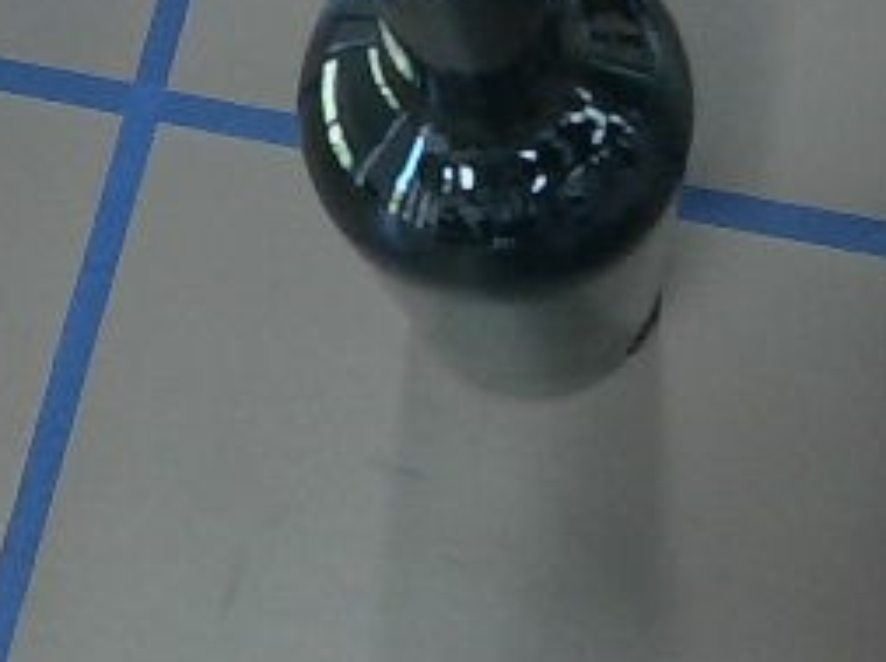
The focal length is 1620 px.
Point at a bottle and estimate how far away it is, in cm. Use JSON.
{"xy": [492, 110], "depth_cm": 24.6}
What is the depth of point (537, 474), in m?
0.422
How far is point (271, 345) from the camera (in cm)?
44.0
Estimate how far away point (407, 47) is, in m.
0.231
